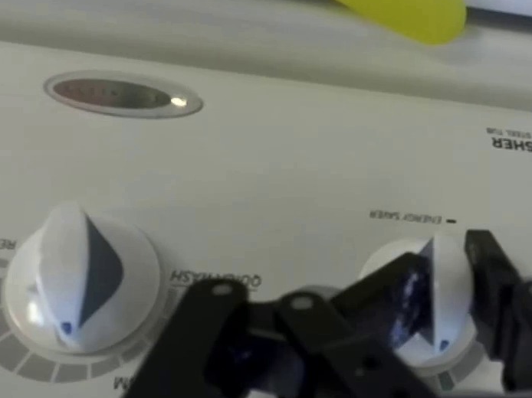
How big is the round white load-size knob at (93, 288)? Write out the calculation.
Physical size: about 3.9 cm
Edge pixels: (15, 256), (149, 312)
Size in pixels = sqrt((149 - 15)^2 + (312 - 256)^2) = 145 px
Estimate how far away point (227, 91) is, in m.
0.193
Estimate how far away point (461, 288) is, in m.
0.159
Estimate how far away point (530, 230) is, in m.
0.192
